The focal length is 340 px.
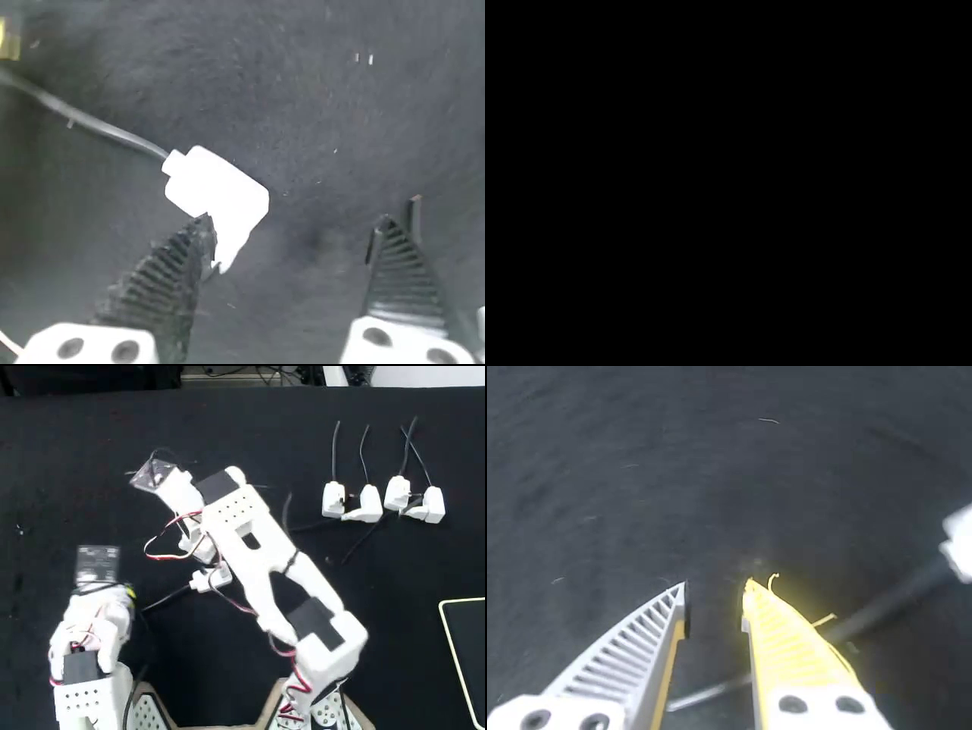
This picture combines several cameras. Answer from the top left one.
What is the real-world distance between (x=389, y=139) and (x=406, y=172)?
0.073ft

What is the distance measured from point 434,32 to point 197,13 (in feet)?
0.362

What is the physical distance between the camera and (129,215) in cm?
19.5

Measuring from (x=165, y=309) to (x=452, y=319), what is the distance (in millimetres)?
68

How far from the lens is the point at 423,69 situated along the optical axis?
0.550 feet

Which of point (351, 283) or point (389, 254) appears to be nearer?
point (389, 254)

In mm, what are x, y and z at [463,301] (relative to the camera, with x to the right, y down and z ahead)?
(145, 80, 221)

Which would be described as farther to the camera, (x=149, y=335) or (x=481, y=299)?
(x=481, y=299)

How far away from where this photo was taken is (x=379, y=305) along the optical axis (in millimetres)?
86

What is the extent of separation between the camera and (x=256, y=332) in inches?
8.96

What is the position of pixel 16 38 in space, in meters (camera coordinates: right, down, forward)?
(-0.102, -0.064, 0.158)

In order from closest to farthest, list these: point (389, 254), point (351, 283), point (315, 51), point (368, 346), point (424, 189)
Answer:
point (368, 346) → point (389, 254) → point (315, 51) → point (424, 189) → point (351, 283)

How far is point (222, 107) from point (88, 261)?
0.123 metres

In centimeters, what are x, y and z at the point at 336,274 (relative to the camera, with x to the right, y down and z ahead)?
(6.0, 5.9, 21.2)

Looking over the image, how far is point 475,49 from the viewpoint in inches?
6.48

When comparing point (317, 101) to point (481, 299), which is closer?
point (317, 101)

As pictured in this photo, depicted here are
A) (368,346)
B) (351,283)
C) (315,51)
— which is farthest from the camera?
(351,283)

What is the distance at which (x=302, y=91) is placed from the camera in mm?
170

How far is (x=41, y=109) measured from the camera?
172 millimetres

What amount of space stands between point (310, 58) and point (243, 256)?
0.117 metres

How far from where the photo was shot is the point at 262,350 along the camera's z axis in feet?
0.766

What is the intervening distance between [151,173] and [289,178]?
0.075m

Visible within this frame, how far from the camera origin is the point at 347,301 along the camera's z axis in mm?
220
